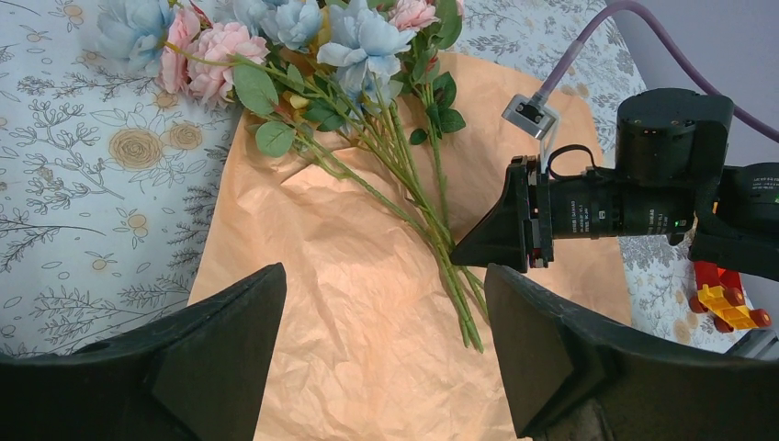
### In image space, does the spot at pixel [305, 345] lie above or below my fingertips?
below

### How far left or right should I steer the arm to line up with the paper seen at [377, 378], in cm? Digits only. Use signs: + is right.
-1.1

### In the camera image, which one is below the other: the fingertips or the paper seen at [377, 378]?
the paper seen at [377, 378]

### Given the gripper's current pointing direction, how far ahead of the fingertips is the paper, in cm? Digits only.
4.4

